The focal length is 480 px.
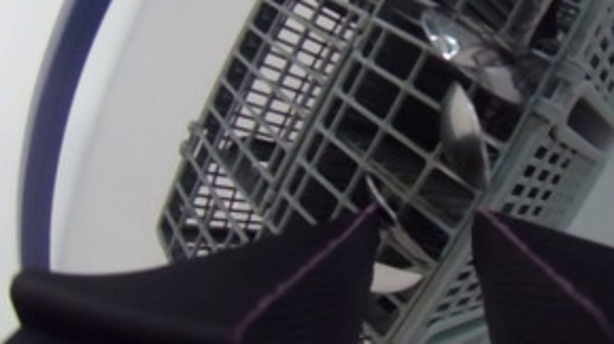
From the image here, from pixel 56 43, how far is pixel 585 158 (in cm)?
18.9

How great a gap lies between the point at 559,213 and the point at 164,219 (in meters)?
0.193

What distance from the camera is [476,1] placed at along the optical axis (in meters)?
0.136

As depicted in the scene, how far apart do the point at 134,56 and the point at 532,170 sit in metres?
0.588

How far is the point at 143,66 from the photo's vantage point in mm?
592

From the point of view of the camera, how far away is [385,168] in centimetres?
15.4

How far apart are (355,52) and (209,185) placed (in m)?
0.096

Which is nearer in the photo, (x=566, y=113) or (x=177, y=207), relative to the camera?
(x=566, y=113)

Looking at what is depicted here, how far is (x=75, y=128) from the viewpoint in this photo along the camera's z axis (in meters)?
0.690

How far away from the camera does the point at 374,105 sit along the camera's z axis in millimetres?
159

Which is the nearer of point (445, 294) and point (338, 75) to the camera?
point (445, 294)

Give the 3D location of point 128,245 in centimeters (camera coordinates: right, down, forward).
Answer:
(-22.0, 9.3, 55.8)

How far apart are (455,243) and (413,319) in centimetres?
3.0

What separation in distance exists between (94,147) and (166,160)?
0.251 meters

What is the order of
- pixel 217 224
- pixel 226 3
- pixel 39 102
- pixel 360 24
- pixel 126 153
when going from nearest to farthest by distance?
pixel 39 102 < pixel 360 24 < pixel 217 224 < pixel 226 3 < pixel 126 153

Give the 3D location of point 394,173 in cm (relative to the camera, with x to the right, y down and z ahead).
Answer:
(2.7, 0.0, 15.1)

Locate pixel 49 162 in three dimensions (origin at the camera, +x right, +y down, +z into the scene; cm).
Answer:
(-7.2, 0.0, 12.0)

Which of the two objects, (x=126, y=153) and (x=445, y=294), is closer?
(x=445, y=294)

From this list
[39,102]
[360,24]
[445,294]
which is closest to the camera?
[39,102]

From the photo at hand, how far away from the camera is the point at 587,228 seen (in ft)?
0.678

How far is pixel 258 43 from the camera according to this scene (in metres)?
0.214

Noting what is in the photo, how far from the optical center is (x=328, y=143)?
0.170 meters

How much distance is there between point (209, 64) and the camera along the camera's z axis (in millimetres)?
470
